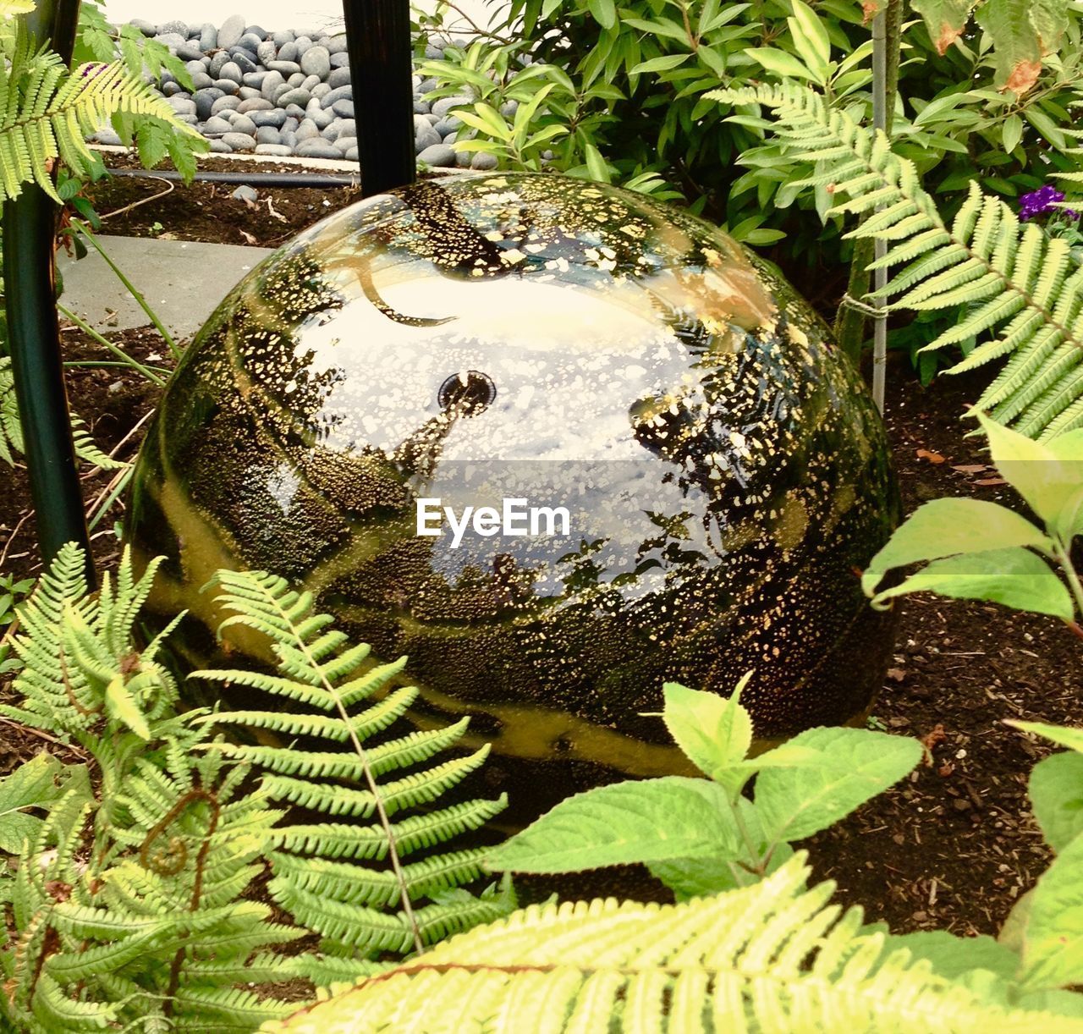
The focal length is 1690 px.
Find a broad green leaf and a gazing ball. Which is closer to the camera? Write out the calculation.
Broad green leaf: pixel (623, 827), depth ≈ 85.7 cm
Gazing ball: pixel (556, 422), depth ≈ 122.4 cm
Comparison: 85.7 < 122.4
Answer: broad green leaf
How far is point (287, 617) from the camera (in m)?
1.004
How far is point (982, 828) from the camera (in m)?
1.633
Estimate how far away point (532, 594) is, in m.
1.214
